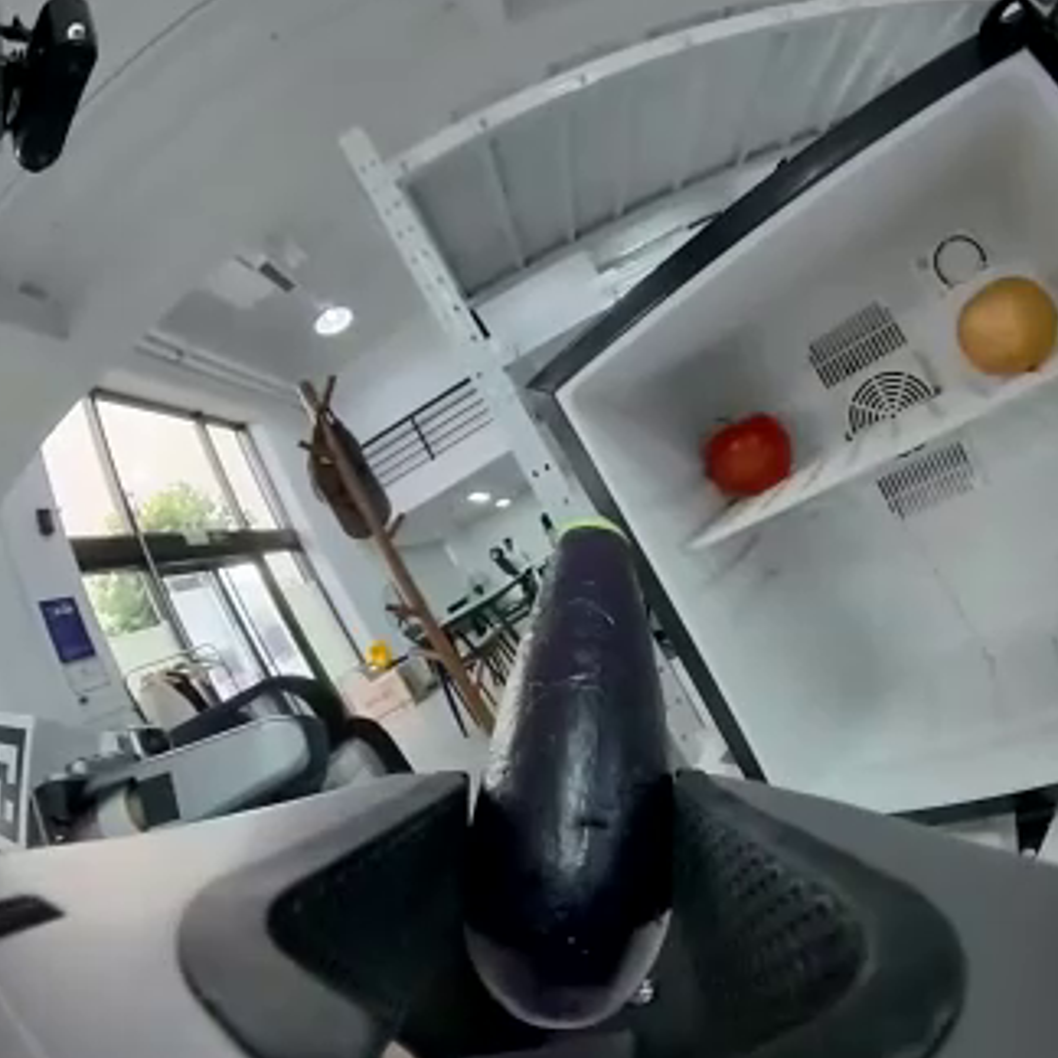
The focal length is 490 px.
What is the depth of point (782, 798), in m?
0.088
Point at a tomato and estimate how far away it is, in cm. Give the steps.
Position in the image: (749, 458)
Endpoints: (706, 475), (788, 440)
Apparent size = sqrt((788 - 706)**2 + (475 - 440)**2) = 89 px
Real size ~ 8.2 cm
Distance from the camera = focal length * real size / apparent size = 490 * 8.2 / 89 = 45.1 cm
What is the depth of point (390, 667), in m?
5.160
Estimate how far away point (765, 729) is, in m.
0.377
